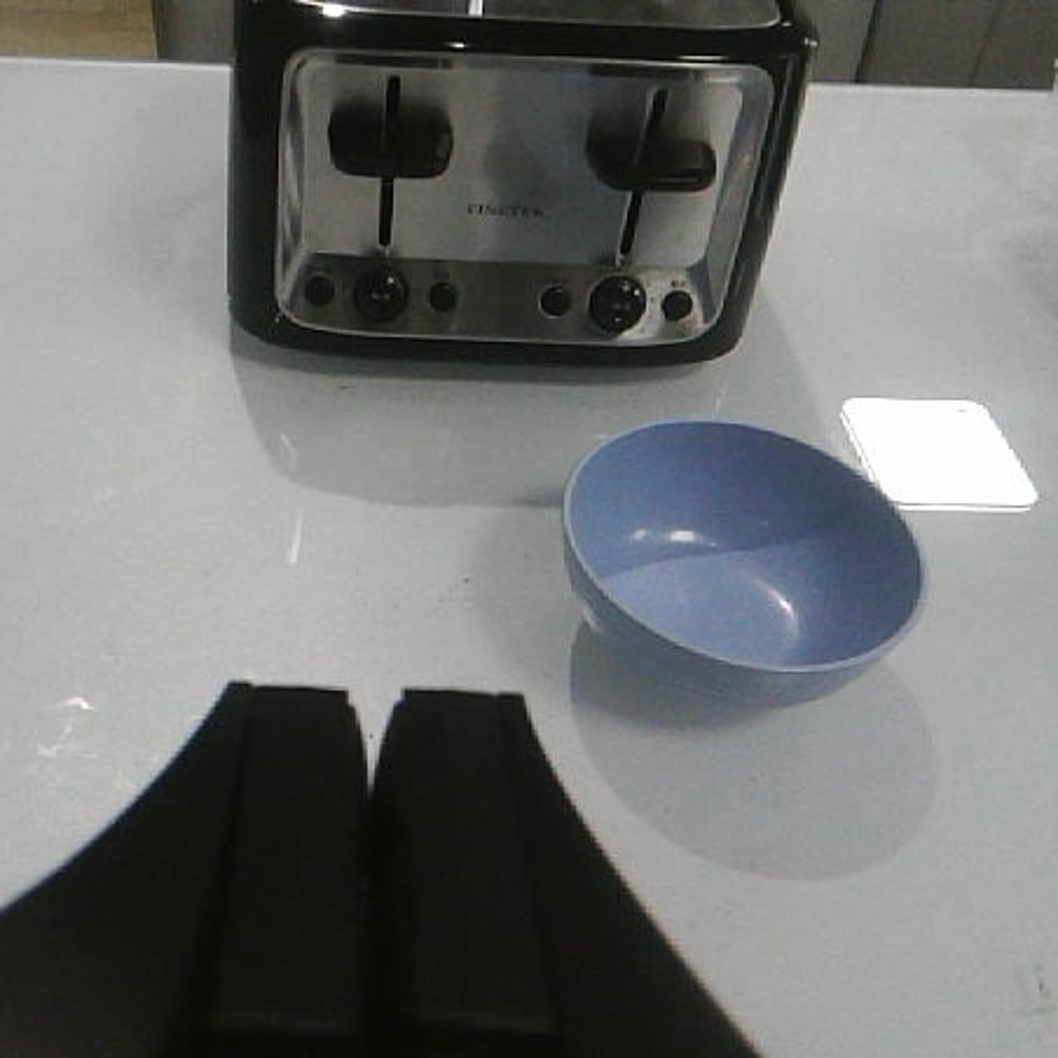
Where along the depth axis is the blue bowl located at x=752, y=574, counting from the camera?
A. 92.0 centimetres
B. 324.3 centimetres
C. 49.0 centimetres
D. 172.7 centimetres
C
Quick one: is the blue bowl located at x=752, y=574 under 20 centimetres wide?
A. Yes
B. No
A
